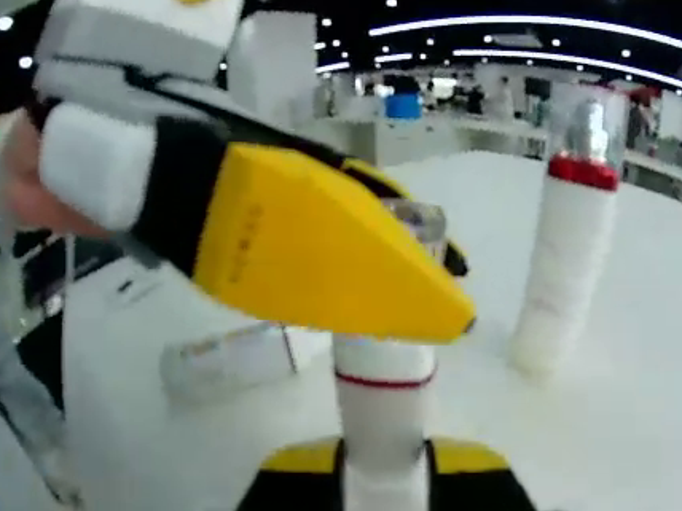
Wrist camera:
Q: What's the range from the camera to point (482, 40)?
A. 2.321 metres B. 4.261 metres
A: B
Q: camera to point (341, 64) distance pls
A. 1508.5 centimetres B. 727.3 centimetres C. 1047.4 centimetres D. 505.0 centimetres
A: D
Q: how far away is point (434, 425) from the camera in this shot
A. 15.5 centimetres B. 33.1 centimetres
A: A
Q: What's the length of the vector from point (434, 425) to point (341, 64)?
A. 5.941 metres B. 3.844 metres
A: A
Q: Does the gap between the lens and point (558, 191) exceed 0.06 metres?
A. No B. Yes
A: B
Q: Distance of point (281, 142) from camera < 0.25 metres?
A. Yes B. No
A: A
